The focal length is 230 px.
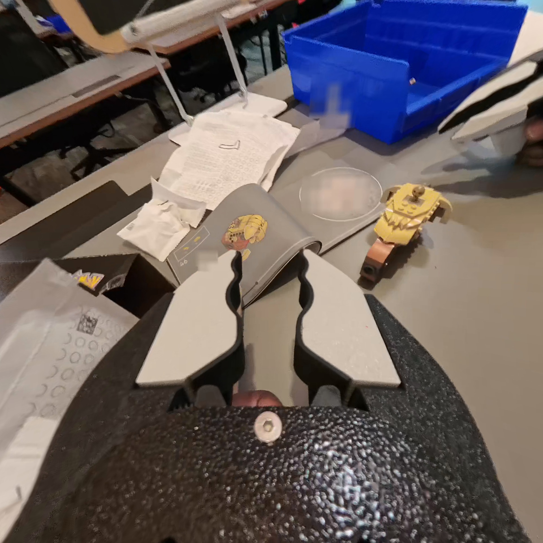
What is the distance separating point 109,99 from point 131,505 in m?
1.85

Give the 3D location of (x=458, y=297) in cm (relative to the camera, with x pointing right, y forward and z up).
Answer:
(17.6, 21.5, -2.5)

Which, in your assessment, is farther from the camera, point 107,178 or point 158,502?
point 107,178

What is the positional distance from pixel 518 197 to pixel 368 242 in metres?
0.18

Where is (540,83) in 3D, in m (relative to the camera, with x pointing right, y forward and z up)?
(0.249, 0.211, 0.174)

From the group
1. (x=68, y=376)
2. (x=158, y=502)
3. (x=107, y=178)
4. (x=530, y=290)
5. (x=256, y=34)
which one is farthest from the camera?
(x=256, y=34)

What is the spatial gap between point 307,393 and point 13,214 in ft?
9.83

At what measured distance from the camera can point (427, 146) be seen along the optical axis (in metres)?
0.34

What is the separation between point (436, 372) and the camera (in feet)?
0.21

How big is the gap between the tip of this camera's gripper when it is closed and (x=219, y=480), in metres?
0.11

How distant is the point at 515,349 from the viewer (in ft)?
0.61

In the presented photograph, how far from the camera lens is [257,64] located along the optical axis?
9.345 ft

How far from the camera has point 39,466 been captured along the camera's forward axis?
111 mm

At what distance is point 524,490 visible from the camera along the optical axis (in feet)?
0.48

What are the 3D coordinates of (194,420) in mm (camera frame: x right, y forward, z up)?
(-17, 50, -33)

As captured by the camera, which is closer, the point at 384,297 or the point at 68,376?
the point at 68,376

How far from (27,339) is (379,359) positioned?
16.4 cm

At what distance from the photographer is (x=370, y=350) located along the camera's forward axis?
70mm

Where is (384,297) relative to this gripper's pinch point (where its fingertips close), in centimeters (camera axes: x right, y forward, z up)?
(11.4, 8.4, -3.7)

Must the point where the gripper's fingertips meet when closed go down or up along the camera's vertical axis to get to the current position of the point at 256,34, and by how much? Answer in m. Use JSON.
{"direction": "up", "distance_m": 1.633}

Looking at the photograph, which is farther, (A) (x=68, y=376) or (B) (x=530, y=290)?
(B) (x=530, y=290)

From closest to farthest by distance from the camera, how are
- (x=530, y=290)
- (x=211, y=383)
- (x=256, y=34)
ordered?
(x=211, y=383) → (x=530, y=290) → (x=256, y=34)

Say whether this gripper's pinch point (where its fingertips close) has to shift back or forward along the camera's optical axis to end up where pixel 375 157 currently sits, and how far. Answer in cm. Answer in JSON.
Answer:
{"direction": "forward", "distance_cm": 19.6}

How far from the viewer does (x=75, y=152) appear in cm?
249.7

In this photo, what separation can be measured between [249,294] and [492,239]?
26.4 cm

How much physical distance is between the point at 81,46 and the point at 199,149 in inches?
156.04

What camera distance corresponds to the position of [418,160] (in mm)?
324
